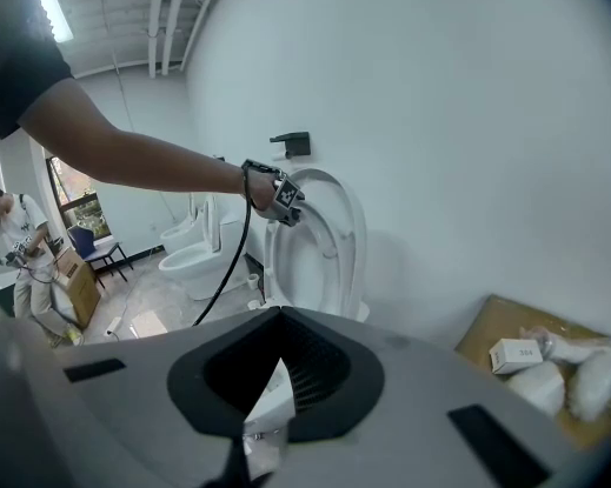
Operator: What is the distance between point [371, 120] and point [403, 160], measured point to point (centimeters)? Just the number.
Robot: 17
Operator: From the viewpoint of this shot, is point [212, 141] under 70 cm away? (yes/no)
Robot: no
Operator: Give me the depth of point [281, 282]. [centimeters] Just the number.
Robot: 79
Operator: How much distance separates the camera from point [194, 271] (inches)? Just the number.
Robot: 49
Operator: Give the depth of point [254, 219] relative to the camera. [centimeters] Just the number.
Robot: 142
